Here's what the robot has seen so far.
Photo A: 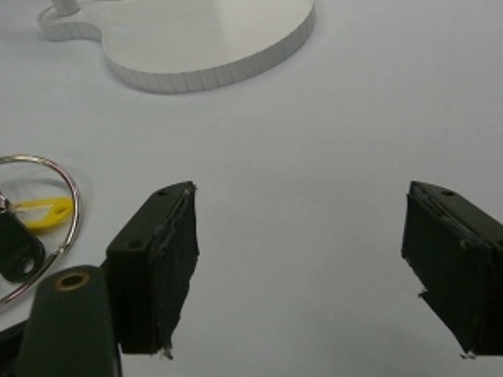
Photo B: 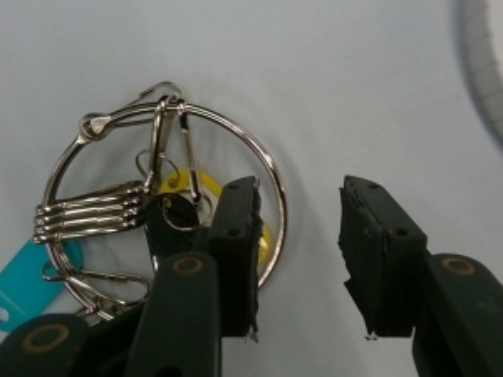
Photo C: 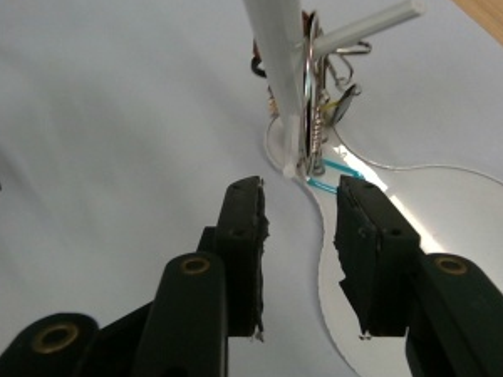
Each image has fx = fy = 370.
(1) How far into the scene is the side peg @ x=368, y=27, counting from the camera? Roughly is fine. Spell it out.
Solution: fourteen centimetres
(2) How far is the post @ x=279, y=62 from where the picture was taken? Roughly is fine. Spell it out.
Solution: fifteen centimetres
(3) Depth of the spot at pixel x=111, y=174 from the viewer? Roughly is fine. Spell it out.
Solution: thirty-three centimetres
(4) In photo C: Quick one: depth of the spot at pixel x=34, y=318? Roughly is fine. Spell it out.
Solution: thirty-two centimetres
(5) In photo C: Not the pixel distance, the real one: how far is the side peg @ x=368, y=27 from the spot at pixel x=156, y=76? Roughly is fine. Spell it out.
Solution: twenty-four centimetres
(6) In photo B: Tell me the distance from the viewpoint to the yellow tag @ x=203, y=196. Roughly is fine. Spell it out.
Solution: fourteen centimetres
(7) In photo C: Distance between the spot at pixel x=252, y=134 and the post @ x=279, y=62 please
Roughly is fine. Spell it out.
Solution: fifteen centimetres
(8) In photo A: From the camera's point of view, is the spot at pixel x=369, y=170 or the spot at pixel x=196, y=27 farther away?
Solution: the spot at pixel x=196, y=27
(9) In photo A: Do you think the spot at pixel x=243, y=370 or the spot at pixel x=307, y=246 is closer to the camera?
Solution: the spot at pixel x=243, y=370
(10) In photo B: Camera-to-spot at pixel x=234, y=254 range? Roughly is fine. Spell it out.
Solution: seven centimetres
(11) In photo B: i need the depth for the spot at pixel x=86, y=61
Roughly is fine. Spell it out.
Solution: fifteen centimetres
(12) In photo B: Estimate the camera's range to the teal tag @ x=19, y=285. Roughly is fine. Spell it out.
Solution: fourteen centimetres
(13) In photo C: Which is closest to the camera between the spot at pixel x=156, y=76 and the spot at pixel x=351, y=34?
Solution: the spot at pixel x=351, y=34
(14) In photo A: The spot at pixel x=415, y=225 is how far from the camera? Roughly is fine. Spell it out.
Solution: nine centimetres
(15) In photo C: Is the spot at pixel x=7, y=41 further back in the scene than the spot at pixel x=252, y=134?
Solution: yes
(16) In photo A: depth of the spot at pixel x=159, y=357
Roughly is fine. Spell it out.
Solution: fourteen centimetres
